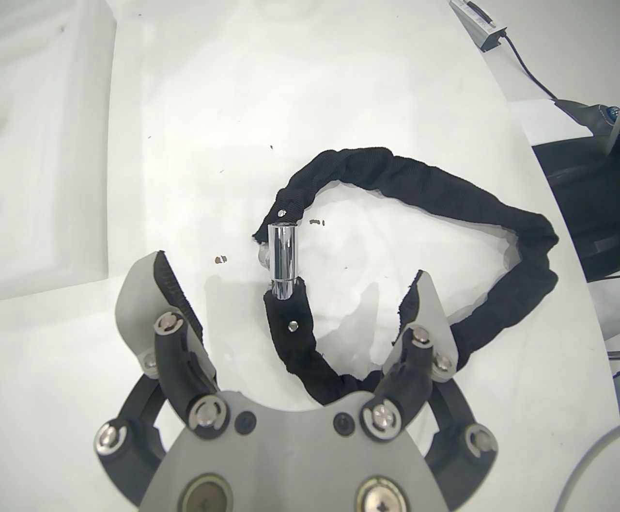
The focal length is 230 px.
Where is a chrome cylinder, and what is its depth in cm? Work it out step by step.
Location: (283, 233)
Endpoints: (282, 222), (284, 299)
Size in pixels = √((284 - 282)² + (299 - 222)²) = 77 px
Physical size ≈ 4.7 cm
Distance = focal length · physical size / size in pixels = 230 · 4.7 / 77 = 14.0 cm
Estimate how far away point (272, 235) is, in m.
0.136
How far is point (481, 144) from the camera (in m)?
0.193
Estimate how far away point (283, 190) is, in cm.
17.4
